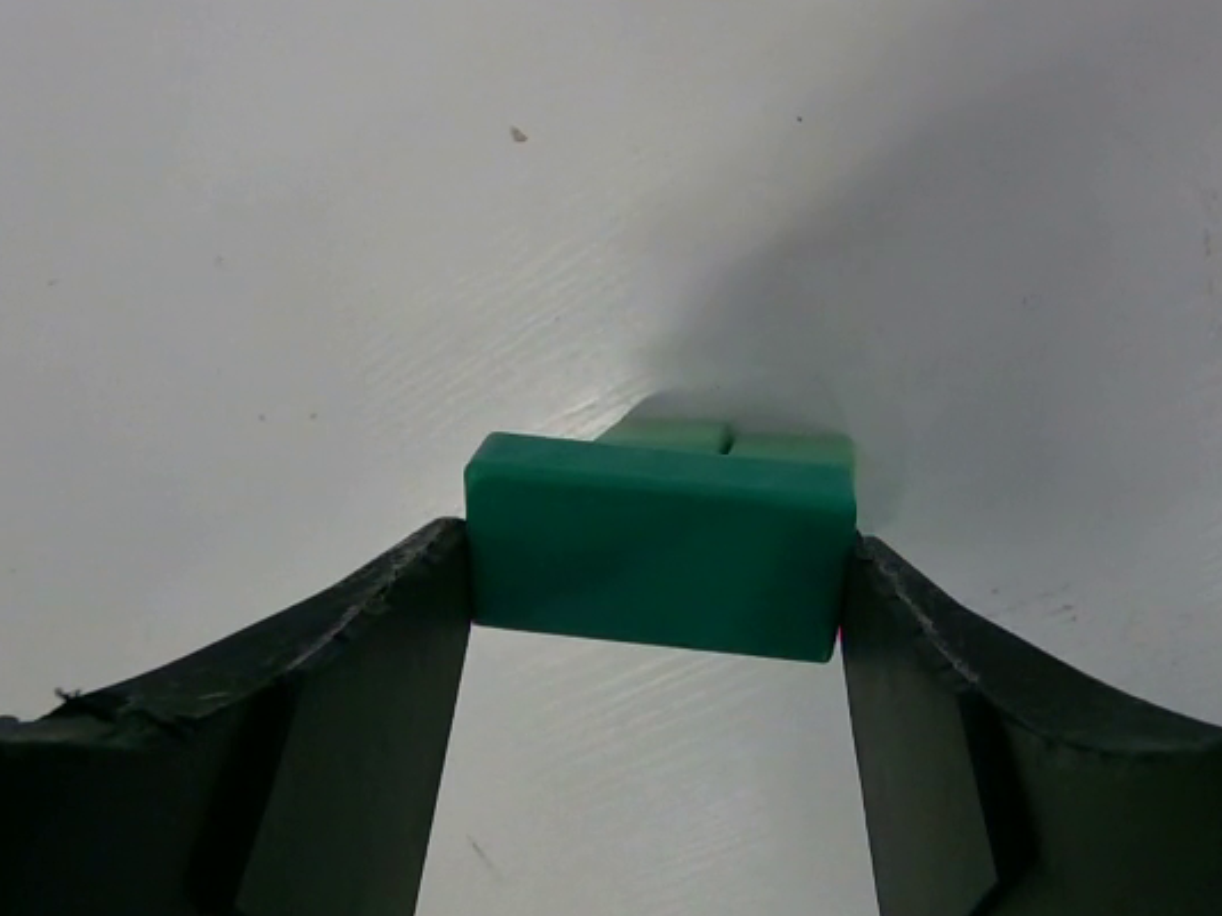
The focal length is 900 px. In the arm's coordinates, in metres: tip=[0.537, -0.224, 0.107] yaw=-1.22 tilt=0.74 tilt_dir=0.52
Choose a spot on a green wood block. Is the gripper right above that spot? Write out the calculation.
Green wood block: at (597, 542)
Going straight down, the gripper lands at: (655, 549)
Offset right in the picture ≈ -0.008 m
Offset up in the picture ≈ 0.003 m
Picture right, in the arm's axes = (cos(yaw), sin(yaw)) = (cos(-1.22), sin(-1.22)) = (0.344, -0.939)
Picture up, in the arm's axes = (-sin(yaw), cos(yaw)) = (0.939, 0.344)
Move = offset right × picture right + offset up × picture up = -0.008 × (0.344, -0.939) + 0.003 × (0.939, 0.344) = (0.000, 0.009) m
New position = tip + move = (0.537, -0.224) + (0.000, 0.009) = (0.537, -0.215) m
Distance to move = √(0.000² + 0.009²) = 0.009 m
Lined up (within 0.02 m)? 0.009 < 0.02, so yes
